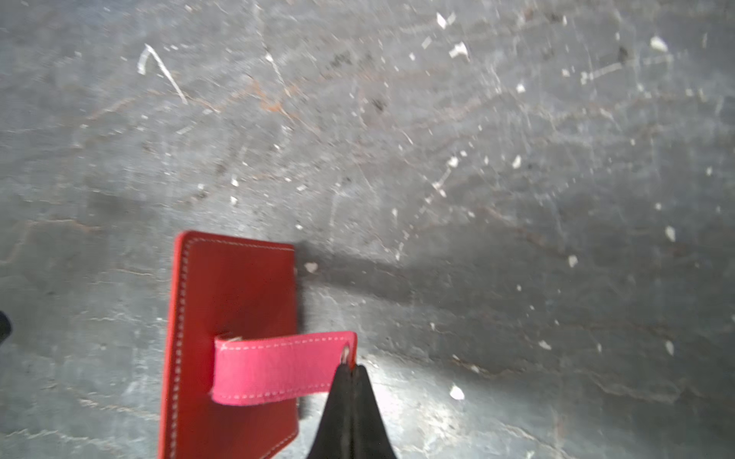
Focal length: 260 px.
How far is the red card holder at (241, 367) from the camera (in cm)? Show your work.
Physical size ~ 6.9 cm
Edge pixels: (167, 344), (353, 361)
Size in the image = sqrt((353 - 167)**2 + (361 - 344)**2) = 187 px
Distance = focal length * physical size / size in the image = 260 * 6.9 / 187 = 9.6 cm
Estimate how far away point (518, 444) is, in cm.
14.2
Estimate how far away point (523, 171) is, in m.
0.16
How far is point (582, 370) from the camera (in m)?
0.14
